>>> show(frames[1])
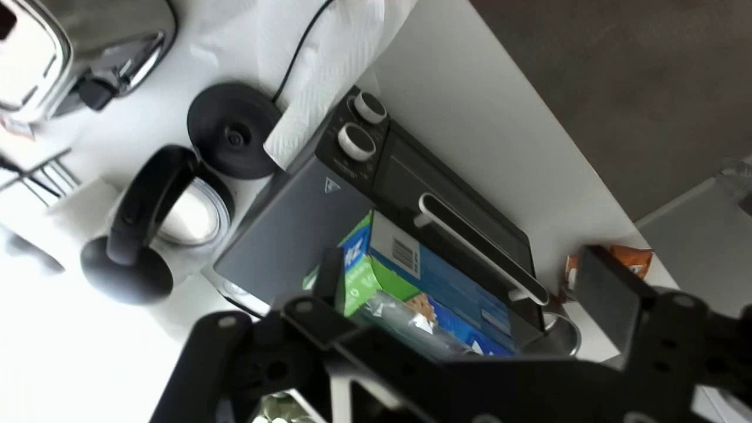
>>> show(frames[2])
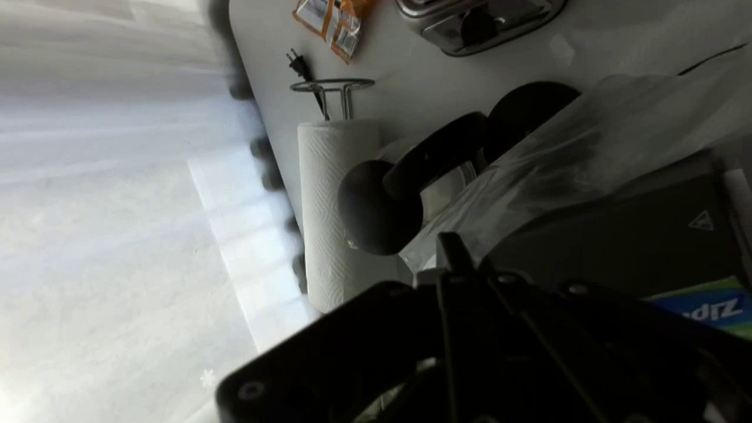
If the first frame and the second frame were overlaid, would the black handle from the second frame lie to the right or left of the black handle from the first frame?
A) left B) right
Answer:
B
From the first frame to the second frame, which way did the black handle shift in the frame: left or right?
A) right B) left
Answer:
A
